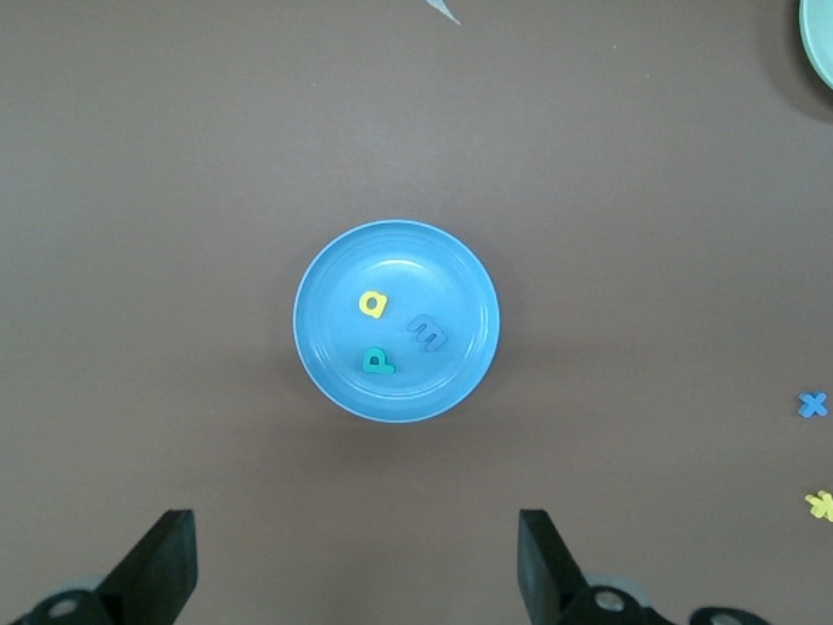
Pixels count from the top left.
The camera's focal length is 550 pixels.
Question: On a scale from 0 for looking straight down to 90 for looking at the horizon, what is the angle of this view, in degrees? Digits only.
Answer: 8

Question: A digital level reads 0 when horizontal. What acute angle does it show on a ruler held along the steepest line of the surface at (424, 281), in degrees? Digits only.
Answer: 2

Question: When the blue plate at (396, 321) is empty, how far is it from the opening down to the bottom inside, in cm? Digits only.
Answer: 1.8

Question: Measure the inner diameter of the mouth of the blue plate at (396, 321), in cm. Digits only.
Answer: 18.6

